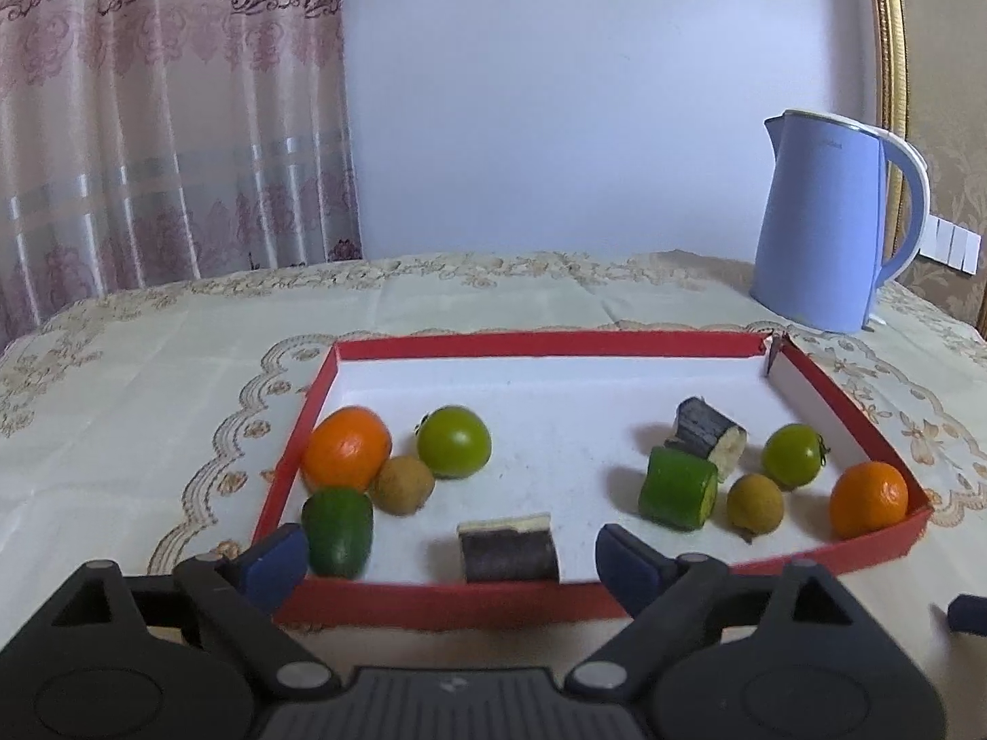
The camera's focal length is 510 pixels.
Planning a pinch grasp on the green tomato at (453, 437): how wide is it?
=> 36 mm
Looking at the small yellow fruit at (404, 484), how wide is it?
=> 25 mm
Hey, which is nearer the camera, the red-rimmed white tray or the green tomato at (453, 437)?
=> the green tomato
Depth to the small yellow fruit at (404, 484), please.
=> 221 mm
